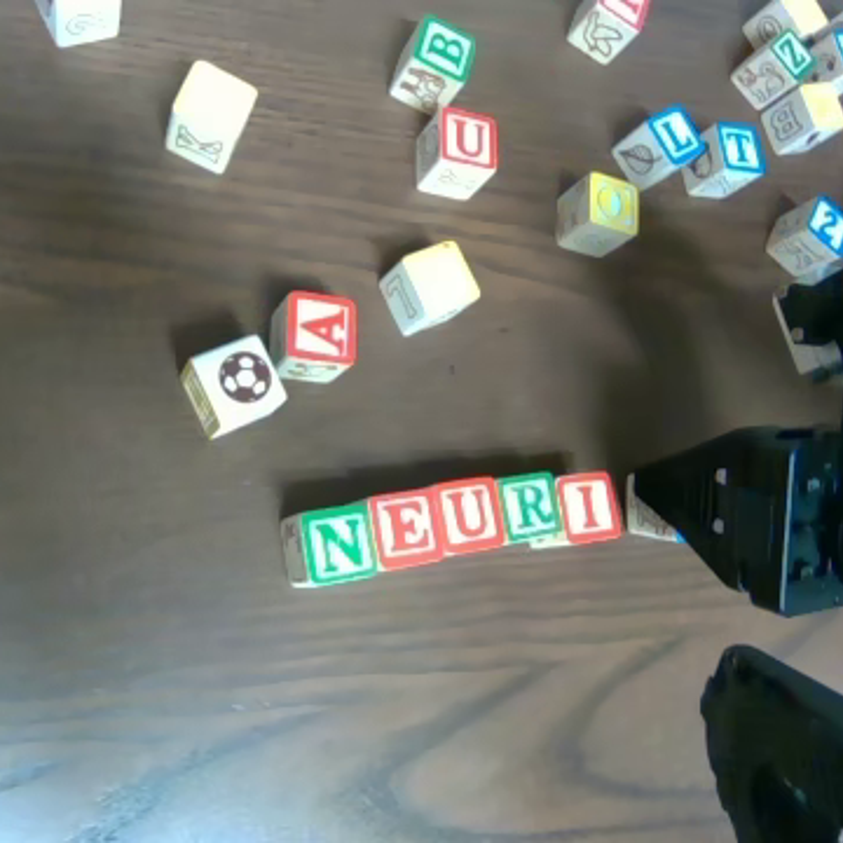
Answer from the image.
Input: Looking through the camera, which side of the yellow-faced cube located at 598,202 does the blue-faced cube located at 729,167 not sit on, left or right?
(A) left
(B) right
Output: A
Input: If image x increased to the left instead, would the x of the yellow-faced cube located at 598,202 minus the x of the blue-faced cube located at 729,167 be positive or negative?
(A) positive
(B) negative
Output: A
